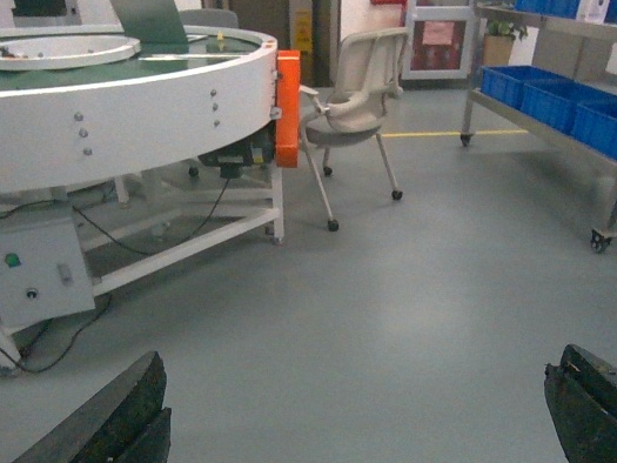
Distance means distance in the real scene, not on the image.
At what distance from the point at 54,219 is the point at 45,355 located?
50.3 centimetres

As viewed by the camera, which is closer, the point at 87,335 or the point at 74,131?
the point at 74,131

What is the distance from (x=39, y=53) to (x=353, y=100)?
1313 millimetres

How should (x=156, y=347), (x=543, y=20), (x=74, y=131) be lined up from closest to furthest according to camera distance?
(x=74, y=131) < (x=156, y=347) < (x=543, y=20)

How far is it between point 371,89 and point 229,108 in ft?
2.786

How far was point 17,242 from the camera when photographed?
52.01 inches

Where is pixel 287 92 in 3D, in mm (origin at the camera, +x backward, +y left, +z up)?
(-1793, 77, 517)

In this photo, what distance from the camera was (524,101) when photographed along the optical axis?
8.647 feet

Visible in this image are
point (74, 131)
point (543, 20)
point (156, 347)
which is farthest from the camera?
point (543, 20)

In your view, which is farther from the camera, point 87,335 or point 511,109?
point 511,109

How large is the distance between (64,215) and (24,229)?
0.107m

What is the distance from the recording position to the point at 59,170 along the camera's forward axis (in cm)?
122.4

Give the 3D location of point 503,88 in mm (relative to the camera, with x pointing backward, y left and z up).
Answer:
(-2834, -1163, 852)

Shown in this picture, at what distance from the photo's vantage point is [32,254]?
135.0 cm

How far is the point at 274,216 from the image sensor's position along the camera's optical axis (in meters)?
2.093

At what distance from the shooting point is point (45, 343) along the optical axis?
1607 millimetres

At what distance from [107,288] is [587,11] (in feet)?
7.809

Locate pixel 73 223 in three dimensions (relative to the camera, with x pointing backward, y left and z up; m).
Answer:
(-1.381, 0.672, 0.021)

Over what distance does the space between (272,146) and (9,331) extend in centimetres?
104.8

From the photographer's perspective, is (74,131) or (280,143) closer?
(74,131)

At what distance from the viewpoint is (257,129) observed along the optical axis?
1.667m

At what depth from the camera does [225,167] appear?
1.874 metres

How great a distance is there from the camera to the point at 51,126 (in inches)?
46.41
